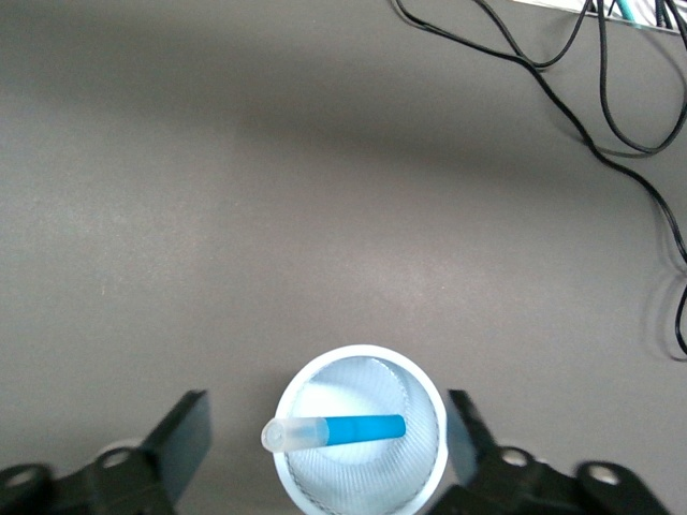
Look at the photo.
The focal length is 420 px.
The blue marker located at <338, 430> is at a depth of 0.228 m.
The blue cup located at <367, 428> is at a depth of 0.251 m.
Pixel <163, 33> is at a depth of 0.364 m.
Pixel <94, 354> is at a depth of 0.300 m.
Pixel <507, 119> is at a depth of 0.366 m.
